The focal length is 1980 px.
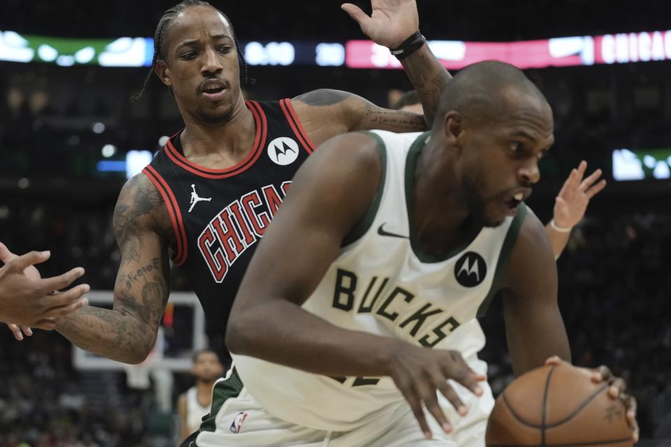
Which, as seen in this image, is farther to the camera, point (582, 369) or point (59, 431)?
point (59, 431)

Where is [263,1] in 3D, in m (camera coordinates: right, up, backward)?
(-1.77, 5.49, -49.06)

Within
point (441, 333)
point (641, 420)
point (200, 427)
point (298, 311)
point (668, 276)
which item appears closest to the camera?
point (298, 311)

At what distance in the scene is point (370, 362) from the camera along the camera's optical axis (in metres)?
4.89

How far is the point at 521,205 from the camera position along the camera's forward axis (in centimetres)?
601

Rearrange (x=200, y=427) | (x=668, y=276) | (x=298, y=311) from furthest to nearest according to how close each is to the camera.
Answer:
(x=668, y=276)
(x=200, y=427)
(x=298, y=311)

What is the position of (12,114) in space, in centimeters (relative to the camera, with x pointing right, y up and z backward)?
(-771, 261, -4741)

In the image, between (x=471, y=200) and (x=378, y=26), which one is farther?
(x=378, y=26)

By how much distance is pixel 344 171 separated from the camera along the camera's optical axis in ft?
18.2

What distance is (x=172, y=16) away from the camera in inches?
332

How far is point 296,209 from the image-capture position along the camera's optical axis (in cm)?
544

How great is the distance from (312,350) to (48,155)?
40.2 metres

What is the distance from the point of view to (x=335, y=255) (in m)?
5.55

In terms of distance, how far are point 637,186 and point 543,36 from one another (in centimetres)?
452

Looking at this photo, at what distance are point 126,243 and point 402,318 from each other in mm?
2163

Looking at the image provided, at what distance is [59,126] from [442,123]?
4149 cm

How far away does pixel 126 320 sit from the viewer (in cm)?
764

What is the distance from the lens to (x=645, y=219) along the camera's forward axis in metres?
50.9

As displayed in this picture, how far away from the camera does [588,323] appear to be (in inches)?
1783

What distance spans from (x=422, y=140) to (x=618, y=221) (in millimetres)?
44407

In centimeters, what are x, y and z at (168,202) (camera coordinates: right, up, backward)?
(-67, 9, -795)

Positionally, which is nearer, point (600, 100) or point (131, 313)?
point (131, 313)

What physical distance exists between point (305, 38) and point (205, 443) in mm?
39875
